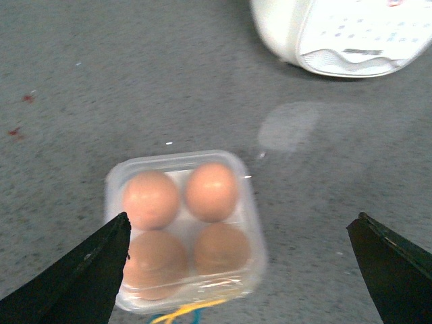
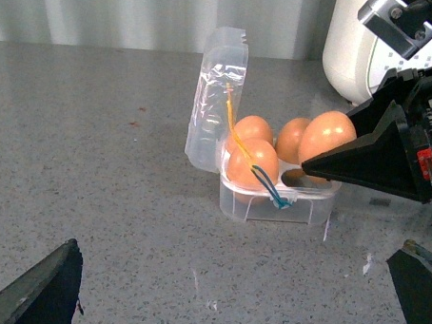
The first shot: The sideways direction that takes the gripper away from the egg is right.
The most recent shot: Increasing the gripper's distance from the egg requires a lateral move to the left.
